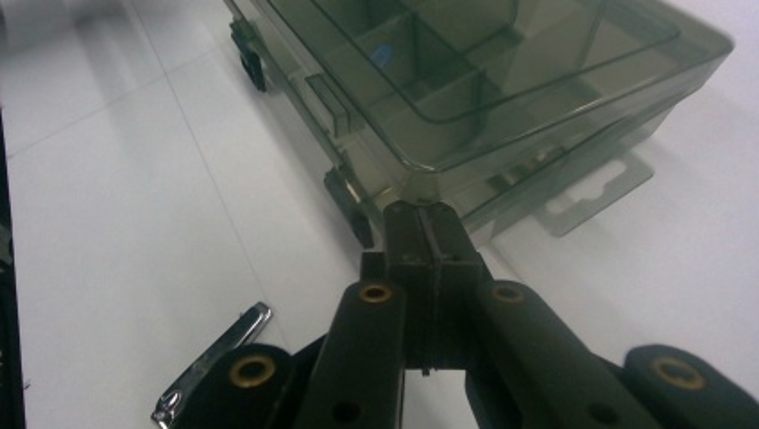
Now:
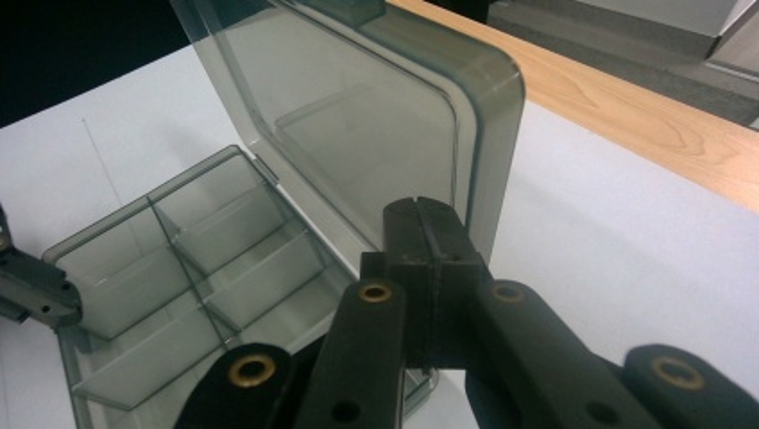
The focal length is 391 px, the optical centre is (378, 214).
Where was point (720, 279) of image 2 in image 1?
out of view
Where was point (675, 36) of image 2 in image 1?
out of view
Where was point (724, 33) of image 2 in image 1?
out of view
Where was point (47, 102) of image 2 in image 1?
out of view
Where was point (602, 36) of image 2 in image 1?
out of view
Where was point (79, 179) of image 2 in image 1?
out of view
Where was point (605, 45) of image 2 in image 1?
out of view
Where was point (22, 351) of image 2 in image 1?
[195, 93]
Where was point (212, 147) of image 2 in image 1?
out of view
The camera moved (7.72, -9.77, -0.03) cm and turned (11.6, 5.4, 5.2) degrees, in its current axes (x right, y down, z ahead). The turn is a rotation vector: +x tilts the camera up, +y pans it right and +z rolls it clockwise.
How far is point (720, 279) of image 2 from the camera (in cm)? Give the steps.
Same point in image 1: out of view, so can't triangulate
Estimated depth ≈ 20.6 cm
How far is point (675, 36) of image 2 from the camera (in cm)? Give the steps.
Same point in image 1: out of view, so can't triangulate
Estimated depth ≈ 140.8 cm
